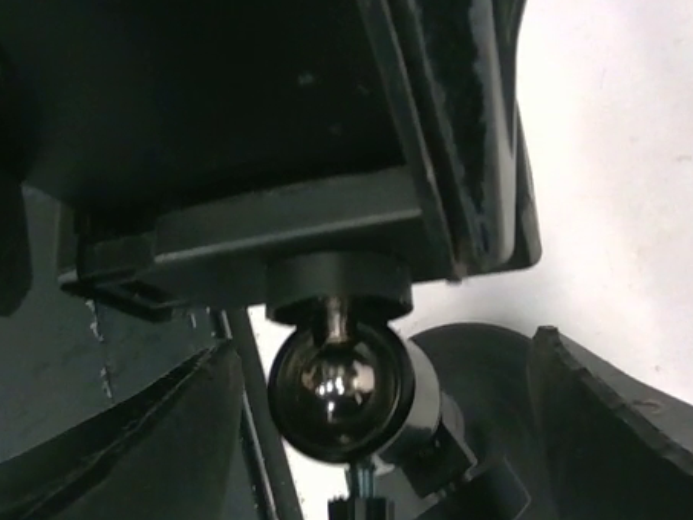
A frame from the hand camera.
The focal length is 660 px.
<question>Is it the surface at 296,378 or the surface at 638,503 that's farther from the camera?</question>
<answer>the surface at 296,378</answer>
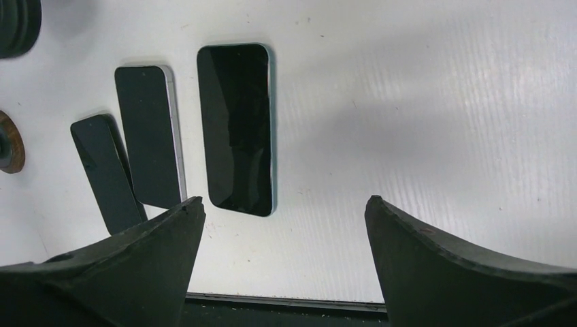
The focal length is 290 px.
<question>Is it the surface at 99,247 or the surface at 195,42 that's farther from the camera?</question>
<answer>the surface at 195,42</answer>
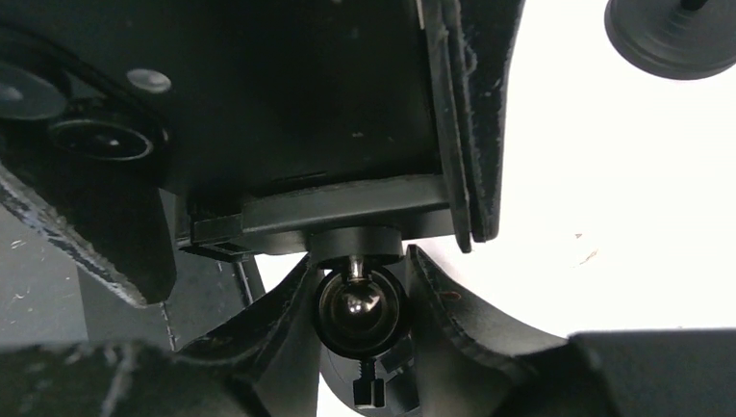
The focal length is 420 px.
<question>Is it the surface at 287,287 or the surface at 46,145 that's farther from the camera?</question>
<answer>the surface at 287,287</answer>
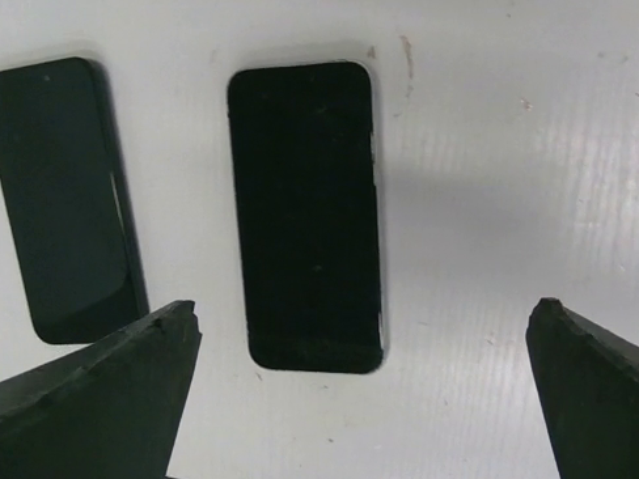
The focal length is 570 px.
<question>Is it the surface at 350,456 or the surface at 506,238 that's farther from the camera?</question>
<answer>the surface at 350,456</answer>
